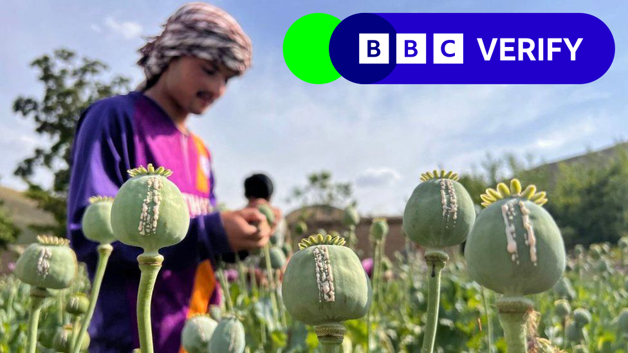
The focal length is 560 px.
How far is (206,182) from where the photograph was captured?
63.1 inches

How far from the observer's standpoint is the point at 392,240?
1307cm

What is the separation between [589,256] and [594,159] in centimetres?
2191

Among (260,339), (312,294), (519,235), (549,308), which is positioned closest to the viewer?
(519,235)

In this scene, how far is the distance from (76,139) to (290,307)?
107 cm

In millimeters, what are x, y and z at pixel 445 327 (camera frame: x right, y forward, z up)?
(479, 2033, -550)

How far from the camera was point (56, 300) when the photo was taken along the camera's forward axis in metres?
1.97

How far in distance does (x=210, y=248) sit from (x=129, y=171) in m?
0.84

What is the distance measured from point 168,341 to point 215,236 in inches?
11.7

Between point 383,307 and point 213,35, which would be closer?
point 213,35

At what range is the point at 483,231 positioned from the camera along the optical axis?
11.8 inches

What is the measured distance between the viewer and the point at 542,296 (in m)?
2.51

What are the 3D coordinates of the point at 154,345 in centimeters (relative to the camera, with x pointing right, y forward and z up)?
(-37, 130, -39)

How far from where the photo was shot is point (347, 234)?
5.67 feet

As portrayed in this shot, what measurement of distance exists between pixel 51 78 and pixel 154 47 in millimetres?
16121

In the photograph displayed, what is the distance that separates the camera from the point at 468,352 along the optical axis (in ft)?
5.84

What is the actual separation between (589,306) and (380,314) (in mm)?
942

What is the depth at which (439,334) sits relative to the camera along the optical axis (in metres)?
2.05

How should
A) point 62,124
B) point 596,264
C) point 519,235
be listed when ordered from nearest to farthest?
point 519,235 < point 596,264 < point 62,124

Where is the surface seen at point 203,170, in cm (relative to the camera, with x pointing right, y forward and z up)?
(-32, 162, 2)

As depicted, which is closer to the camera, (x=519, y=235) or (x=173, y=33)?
(x=519, y=235)

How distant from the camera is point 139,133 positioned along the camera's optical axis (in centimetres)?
132

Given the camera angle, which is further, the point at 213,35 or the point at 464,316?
the point at 464,316
